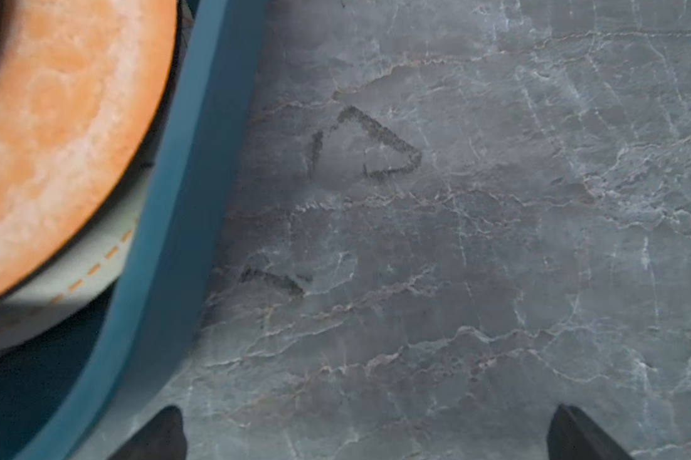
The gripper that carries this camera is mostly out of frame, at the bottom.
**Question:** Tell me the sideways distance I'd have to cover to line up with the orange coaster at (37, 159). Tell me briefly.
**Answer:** Best guess: 0.113 m left.

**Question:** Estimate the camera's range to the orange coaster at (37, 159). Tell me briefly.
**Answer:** Somewhere near 0.145 m.

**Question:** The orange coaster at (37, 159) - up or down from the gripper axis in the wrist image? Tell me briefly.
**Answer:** Needs to go up.

